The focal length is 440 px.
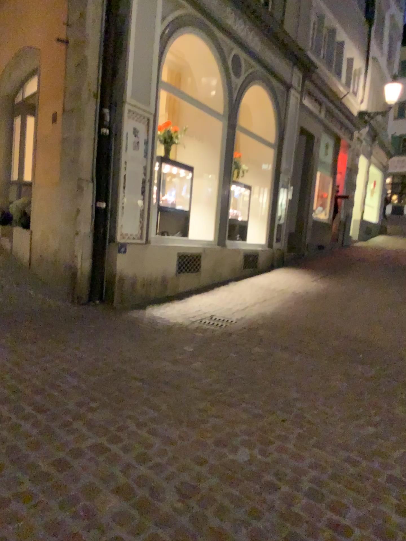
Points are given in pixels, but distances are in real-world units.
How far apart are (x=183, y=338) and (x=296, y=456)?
1950mm

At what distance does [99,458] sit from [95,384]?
2.73ft

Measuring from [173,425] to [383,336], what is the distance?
3.09 m

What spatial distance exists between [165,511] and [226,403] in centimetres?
106

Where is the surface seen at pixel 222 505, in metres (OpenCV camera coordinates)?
(0.08, 1.02, 1.89)

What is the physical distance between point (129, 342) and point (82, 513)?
213 centimetres

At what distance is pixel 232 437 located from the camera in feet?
7.96

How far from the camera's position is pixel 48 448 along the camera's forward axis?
213cm

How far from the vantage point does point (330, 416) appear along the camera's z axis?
2812 millimetres

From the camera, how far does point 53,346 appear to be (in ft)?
11.5

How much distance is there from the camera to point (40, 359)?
10.5 ft

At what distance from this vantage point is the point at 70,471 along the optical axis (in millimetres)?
1967

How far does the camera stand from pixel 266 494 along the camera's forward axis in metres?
1.99

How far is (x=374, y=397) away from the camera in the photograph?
3178 millimetres

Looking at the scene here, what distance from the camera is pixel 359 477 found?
2217mm

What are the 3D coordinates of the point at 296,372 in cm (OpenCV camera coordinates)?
(74, 84, 349)

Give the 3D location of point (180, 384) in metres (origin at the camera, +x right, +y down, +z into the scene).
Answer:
(-0.15, 0.82, 3.03)
